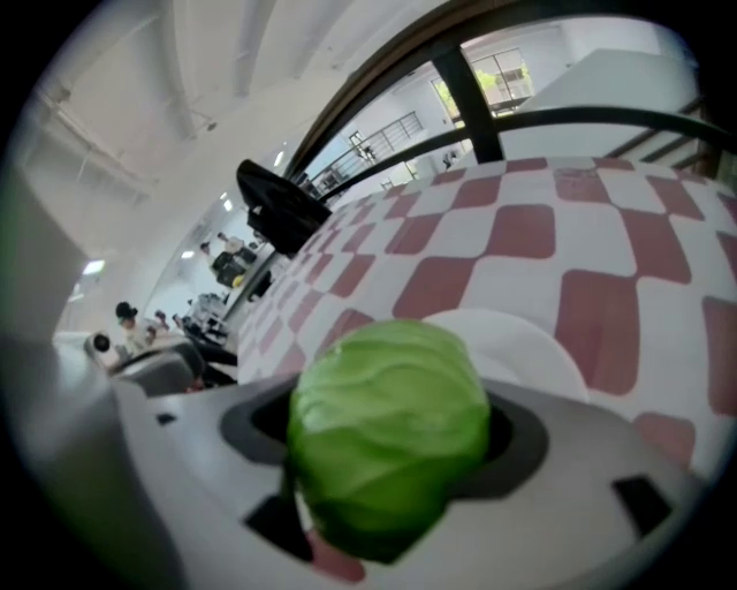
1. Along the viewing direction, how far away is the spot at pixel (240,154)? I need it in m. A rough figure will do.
2.44 meters
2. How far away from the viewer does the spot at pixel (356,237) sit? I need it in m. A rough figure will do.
0.34 meters
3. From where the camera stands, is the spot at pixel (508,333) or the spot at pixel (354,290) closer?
the spot at pixel (508,333)
